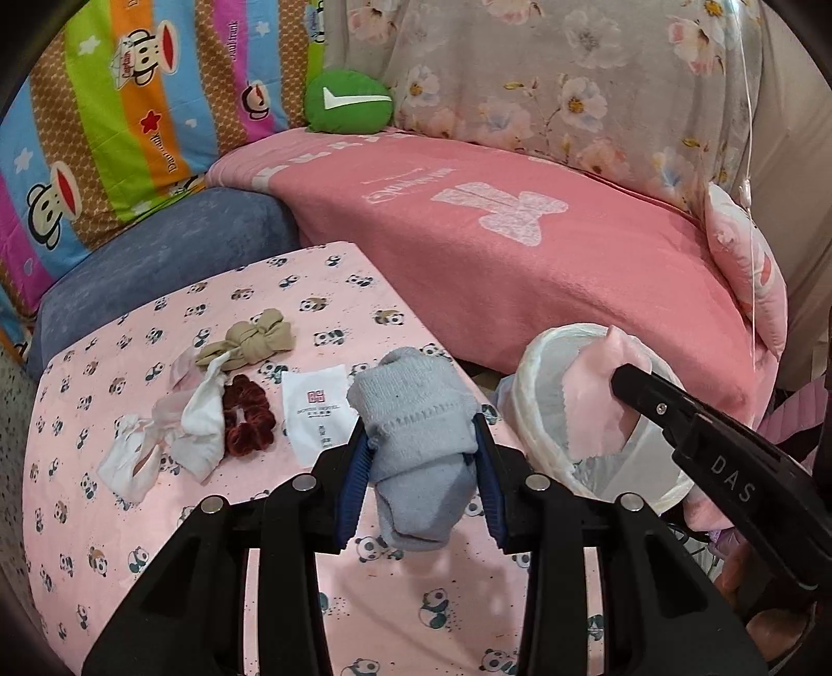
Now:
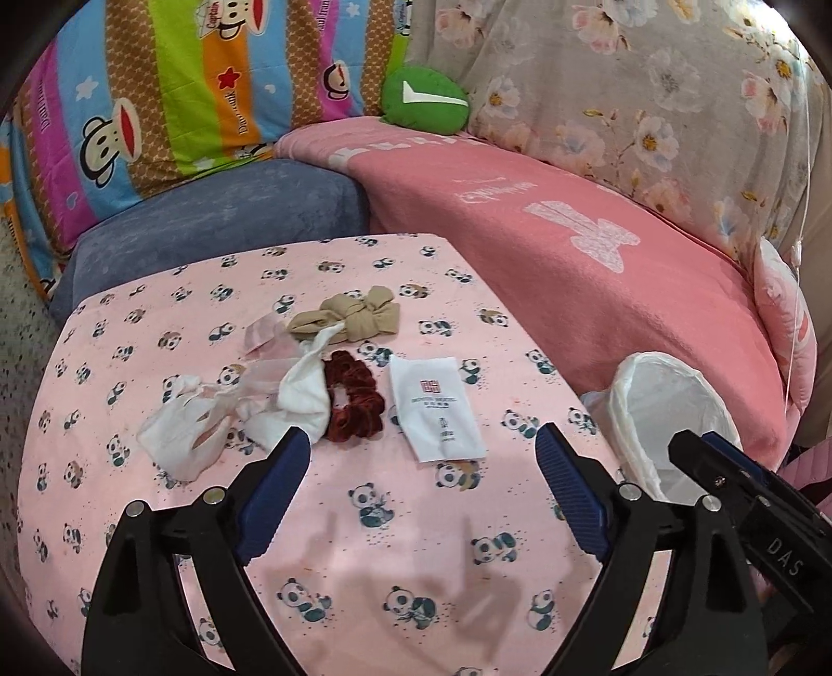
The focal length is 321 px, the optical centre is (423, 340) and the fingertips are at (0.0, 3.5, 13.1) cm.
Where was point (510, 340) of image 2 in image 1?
[404, 337]
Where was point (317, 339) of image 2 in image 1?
[209, 370]
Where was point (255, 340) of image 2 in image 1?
[175, 376]
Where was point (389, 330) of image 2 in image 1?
[282, 348]
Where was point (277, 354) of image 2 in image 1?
[190, 386]
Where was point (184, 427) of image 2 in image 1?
[126, 458]
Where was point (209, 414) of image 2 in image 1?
[142, 445]
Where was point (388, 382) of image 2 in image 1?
[281, 398]
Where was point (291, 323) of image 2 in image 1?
[196, 357]
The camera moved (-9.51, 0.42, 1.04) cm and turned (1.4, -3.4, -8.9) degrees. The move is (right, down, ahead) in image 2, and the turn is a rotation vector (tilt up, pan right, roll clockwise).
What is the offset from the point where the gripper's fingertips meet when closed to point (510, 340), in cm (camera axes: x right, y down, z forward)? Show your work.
Match in image 1: (404, 337)
Lens distortion: small
Without the rotation = (404, 337) rotated by (-1.4, 3.4, 8.9) degrees = (423, 343)
Disparity in x = 423 − 510 = -87 px
Pixels from centre = 423 − 423 = 0 px
Depth = (focal length × move right − pixels from centre × move ahead) / disparity = (321 × (-9.51) − 0 × 1.04) / (-87) = (-3052.71 − 0) / (-87) = -3052.71 / (-87) = 35.1 cm
Right of the camera ≈ 9.7 cm
Down from the camera ≈ -0.1 cm
Offset = (right, down, depth) − fingertips = (9.7, -0.1, 35.1) − (0.0, 3.5, 13.1) = (9.7, -3.6, 22.0) cm
If I closed now, would that point be between the fingertips? no
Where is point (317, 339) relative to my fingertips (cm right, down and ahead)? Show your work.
Match in image 1: (209, 370)
Lens distortion: too large to triangulate
Estimated depth ≈ 23.3 cm
Right of the camera ≈ -8.0 cm
Down from the camera ≈ -0.1 cm
Offset = (right, down, depth) − fingertips = (-8.0, -0.1, 23.3) − (0.0, 3.5, 13.1) = (-8.0, -3.6, 10.2) cm
If I closed now, would that point be between the fingertips? no
